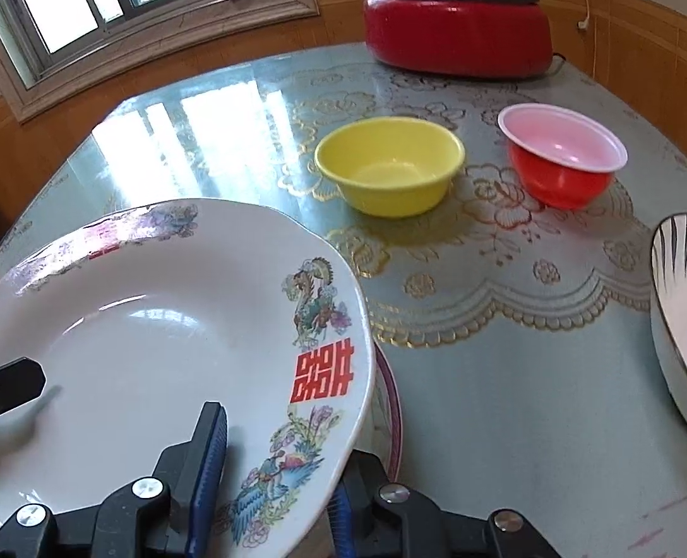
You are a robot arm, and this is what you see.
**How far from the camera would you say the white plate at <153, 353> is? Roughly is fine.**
16 centimeters

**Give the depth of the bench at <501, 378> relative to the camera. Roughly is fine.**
20 centimeters

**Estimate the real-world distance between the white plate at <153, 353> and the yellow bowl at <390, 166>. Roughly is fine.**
26 centimeters

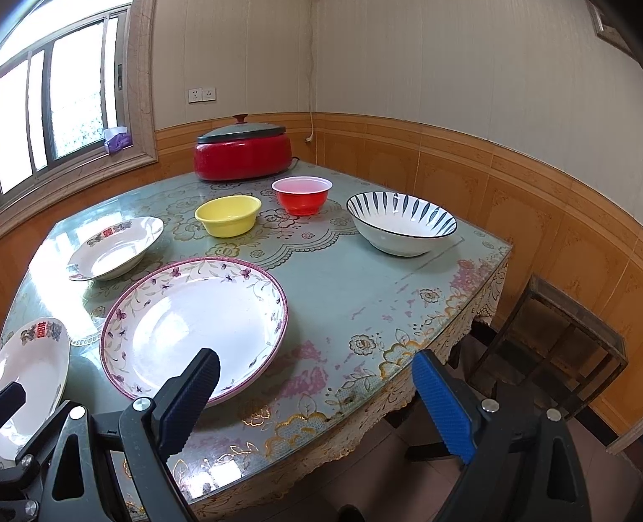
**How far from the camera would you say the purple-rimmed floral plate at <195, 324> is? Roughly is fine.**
25 centimeters

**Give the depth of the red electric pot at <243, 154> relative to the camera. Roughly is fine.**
66 centimeters

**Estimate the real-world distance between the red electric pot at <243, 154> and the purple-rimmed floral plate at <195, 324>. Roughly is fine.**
56 centimeters

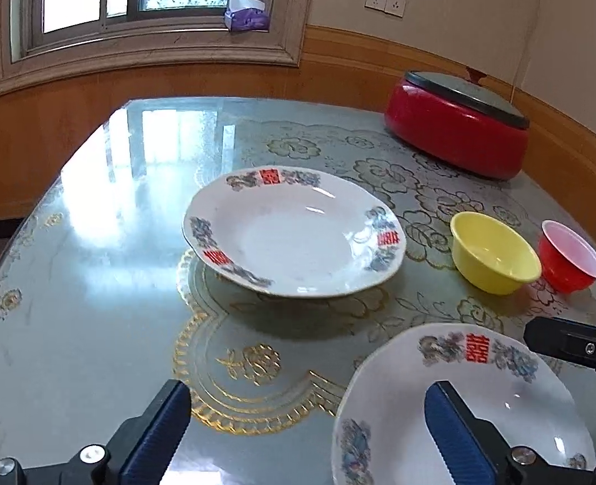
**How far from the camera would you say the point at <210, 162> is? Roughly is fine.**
47 centimeters

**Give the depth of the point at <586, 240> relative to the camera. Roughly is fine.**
52 centimeters

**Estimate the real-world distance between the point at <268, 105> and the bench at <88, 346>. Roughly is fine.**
65 centimeters

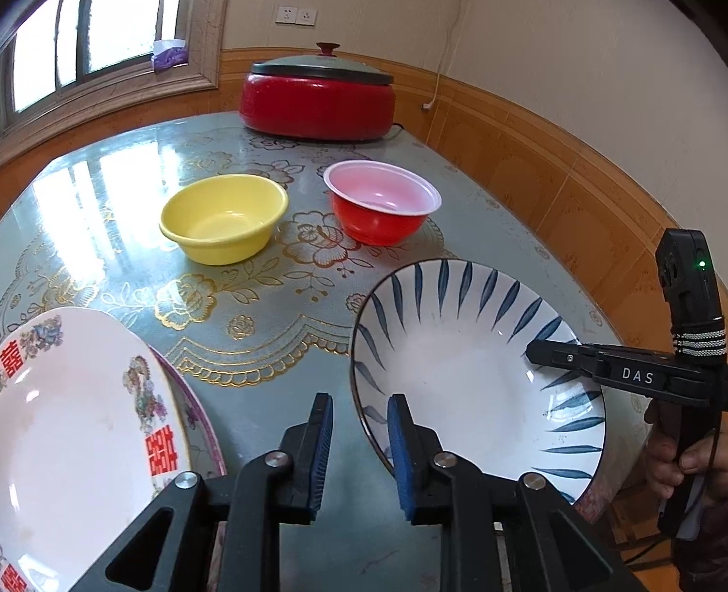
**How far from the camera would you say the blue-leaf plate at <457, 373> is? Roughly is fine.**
20 centimeters

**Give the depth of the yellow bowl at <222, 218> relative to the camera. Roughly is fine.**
27 centimeters

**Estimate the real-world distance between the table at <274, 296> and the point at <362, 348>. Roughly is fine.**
10 centimeters

